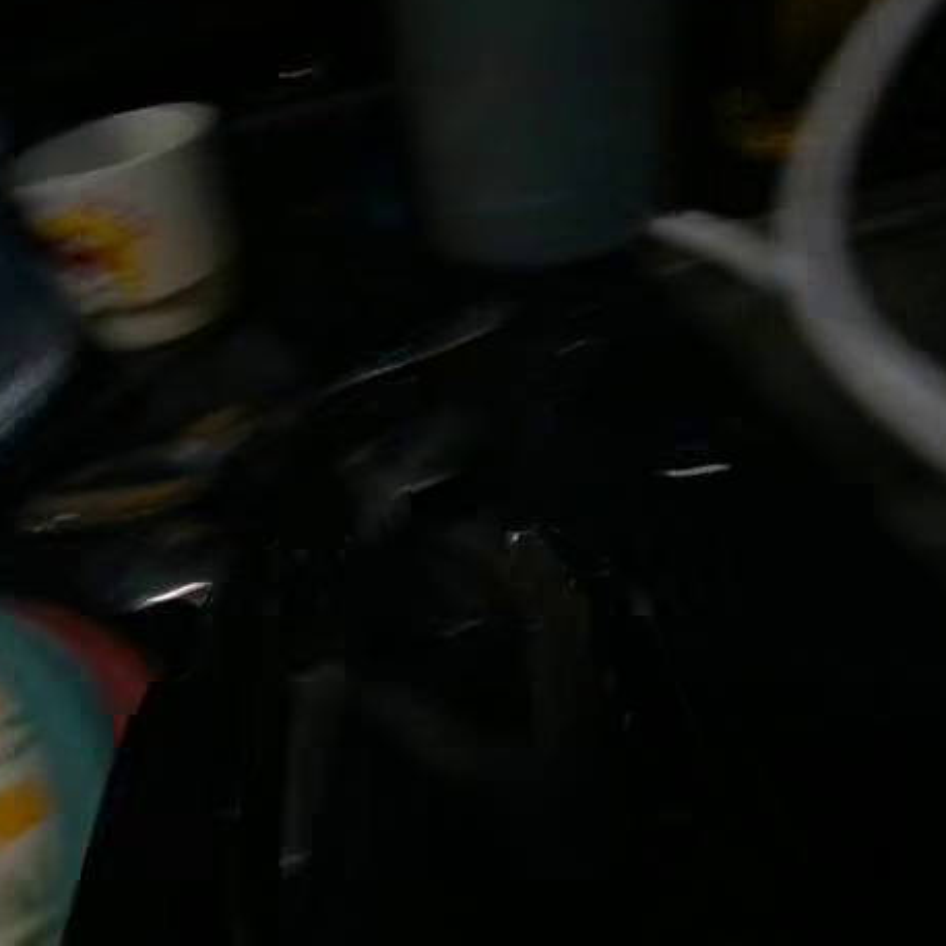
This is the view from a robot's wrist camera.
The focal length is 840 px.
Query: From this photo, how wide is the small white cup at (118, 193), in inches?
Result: 2.8 in
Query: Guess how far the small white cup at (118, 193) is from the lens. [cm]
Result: 31.4 cm
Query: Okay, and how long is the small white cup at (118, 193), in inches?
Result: 4.0 in
